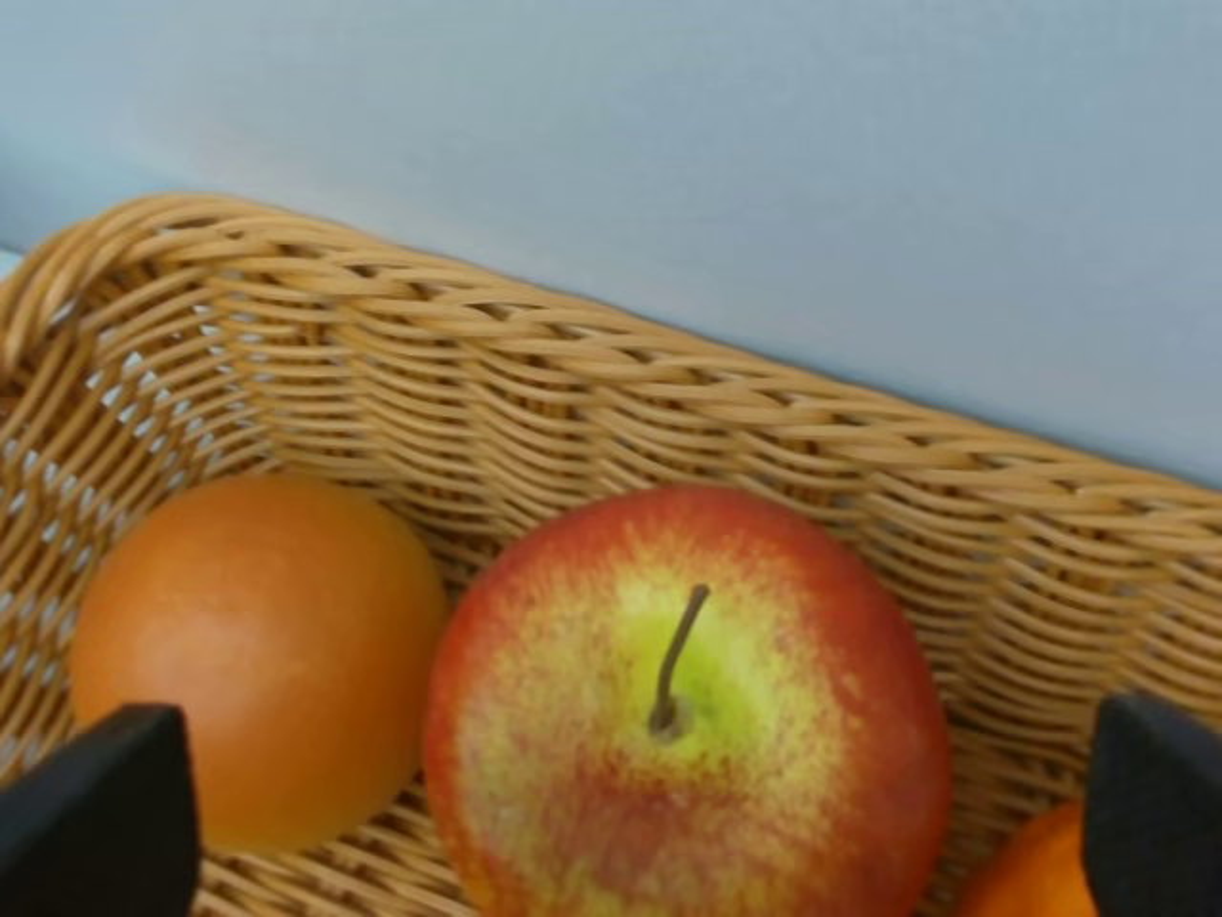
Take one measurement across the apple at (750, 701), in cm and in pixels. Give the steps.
True size ~ 8.0 cm
Opposite edges: (430, 701), (938, 701)
Size in pixels = 938 - 430 = 508 px
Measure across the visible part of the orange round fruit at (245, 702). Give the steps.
True size ~ 6.6 cm
Opposite edges: (219, 847), (286, 476)
Size in pixels = sqrt((286 - 219)**2 + (847 - 476)**2) = 377 px
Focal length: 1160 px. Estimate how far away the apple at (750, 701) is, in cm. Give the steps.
Depth = focal length * true size / size in pixels = 1160 * 8.0 / 508 = 18.3 cm
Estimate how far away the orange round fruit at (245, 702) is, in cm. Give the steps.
Depth = focal length * true size / size in pixels = 1160 * 6.6 / 377 = 20.3 cm
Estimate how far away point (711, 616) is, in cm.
17.7
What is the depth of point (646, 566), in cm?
18.3
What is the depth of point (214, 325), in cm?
21.9
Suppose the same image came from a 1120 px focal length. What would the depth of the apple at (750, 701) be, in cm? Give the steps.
Depth = focal length * true size / size in pixels = 1120 * 8.0 / 508 = 17.6 cm
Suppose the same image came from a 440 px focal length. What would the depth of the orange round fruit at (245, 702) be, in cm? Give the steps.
Depth = focal length * true size / size in pixels = 440 * 6.6 / 377 = 7.7 cm
